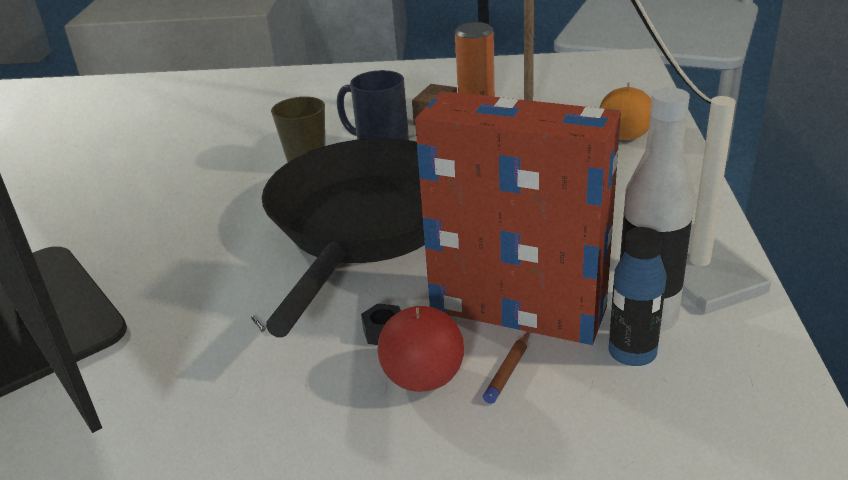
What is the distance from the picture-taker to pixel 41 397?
0.766m

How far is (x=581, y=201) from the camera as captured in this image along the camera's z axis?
0.694m

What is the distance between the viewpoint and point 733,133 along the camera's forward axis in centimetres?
251.7

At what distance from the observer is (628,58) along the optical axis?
134.7 centimetres

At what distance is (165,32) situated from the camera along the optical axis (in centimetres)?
244.9

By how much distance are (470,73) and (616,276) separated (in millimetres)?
507

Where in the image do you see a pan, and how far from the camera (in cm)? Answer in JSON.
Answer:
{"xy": [344, 208], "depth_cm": 100.5}

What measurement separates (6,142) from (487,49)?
2.397ft

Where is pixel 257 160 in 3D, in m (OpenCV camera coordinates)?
(-0.229, -0.109, 1.134)

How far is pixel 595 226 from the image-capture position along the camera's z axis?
70.2 centimetres

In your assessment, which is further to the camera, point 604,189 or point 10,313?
point 10,313

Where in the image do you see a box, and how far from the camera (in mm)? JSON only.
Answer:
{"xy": [518, 211], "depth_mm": 725}

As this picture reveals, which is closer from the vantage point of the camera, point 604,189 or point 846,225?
point 604,189

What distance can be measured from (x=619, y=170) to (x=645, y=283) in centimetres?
37.4

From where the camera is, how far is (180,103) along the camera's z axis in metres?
1.315

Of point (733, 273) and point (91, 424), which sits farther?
point (733, 273)

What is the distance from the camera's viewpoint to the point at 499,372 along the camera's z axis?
736mm

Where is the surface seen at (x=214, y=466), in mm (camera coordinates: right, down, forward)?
(-174, 188, 683)

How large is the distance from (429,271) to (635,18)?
1.512 metres
